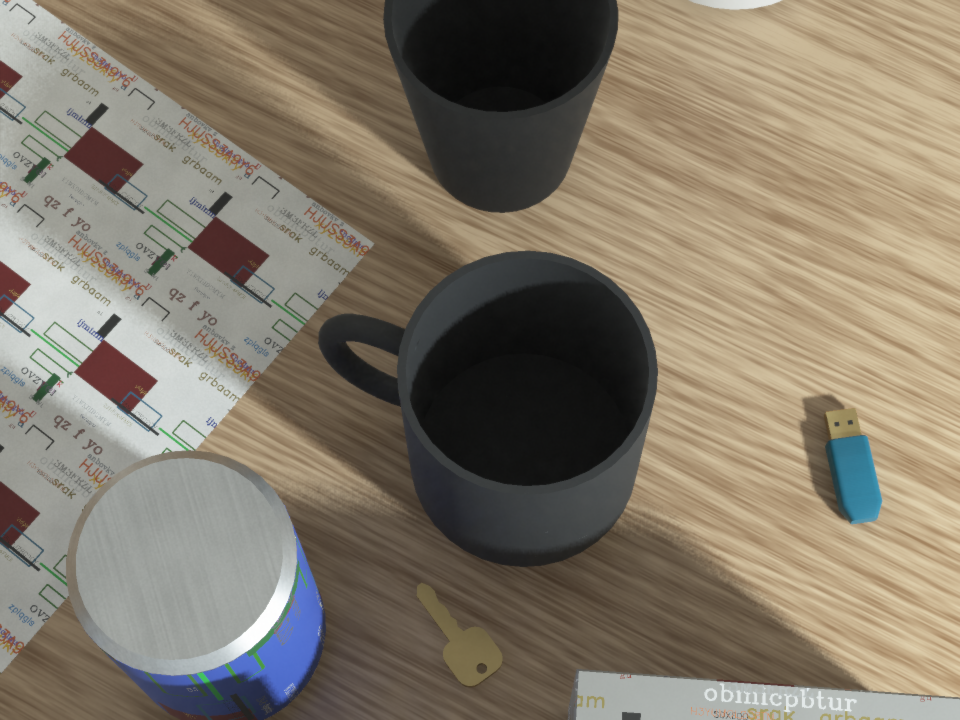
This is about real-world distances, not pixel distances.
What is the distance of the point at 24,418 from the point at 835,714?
33.2cm

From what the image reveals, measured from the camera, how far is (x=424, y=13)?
68.0cm

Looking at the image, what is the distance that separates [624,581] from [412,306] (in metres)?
0.14

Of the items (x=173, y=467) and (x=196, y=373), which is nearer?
(x=173, y=467)

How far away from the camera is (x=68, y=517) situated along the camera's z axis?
26.91 inches

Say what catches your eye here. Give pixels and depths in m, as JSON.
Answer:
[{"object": "key", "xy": [462, 643], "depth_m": 0.662}, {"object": "cup", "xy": [500, 77], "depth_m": 0.740}]

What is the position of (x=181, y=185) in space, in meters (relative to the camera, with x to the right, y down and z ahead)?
(-0.123, -0.072, 0.734)

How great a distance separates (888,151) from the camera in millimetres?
737

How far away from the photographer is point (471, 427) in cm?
69.1

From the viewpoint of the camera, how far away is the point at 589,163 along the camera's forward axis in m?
0.74

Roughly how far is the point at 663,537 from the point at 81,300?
25.1 centimetres

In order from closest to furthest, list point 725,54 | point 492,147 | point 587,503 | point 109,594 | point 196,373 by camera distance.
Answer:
point 109,594 → point 587,503 → point 492,147 → point 196,373 → point 725,54

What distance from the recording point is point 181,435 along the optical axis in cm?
69.5

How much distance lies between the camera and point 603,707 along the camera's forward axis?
0.58 metres

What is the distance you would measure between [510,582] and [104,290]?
0.20m

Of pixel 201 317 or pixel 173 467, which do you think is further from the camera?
pixel 201 317

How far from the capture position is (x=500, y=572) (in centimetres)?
67.4

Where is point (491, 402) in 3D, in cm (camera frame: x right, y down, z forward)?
(0.4, 1.7, 69.5)
